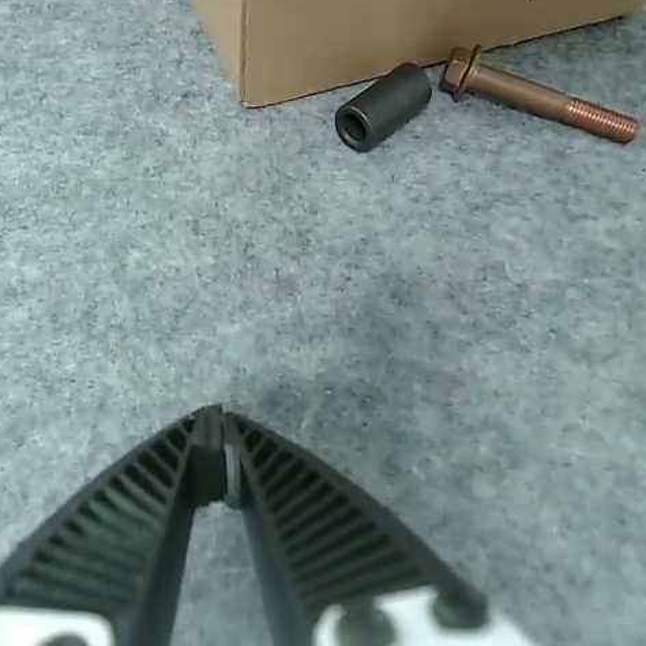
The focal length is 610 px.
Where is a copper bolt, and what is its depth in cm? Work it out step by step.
Position in the image: (464, 77)
Opposite edges: (446, 67), (625, 114)
Apparent span = √((625 - 446)² + (114 - 67)²) = 185 px
Actual span ≈ 6.9 cm
Distance from the camera = focal length × actual span / apparent span = 610 × 6.9 / 185 = 22.8 cm
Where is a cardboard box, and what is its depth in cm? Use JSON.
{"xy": [285, 45], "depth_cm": 21.3}
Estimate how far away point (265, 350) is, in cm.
19.0
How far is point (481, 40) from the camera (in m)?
0.248
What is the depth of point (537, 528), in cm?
17.1
